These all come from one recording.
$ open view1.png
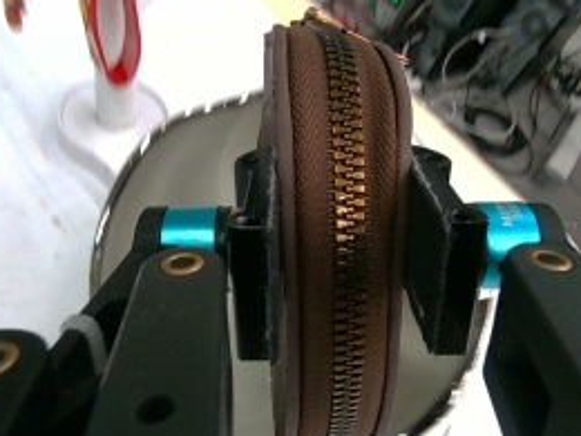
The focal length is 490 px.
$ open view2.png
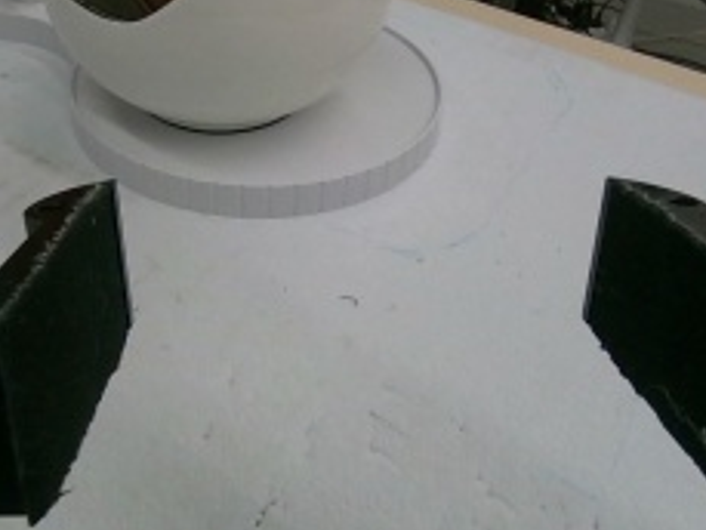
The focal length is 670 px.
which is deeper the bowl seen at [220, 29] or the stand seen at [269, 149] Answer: stand
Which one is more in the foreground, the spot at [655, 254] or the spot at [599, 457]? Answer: spot at [655, 254]
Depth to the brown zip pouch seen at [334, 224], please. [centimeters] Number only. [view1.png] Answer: 9
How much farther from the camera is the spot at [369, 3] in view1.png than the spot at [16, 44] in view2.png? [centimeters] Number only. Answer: 123
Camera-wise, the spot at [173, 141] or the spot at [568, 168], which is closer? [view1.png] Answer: spot at [173, 141]
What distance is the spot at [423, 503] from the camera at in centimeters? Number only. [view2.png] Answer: 18
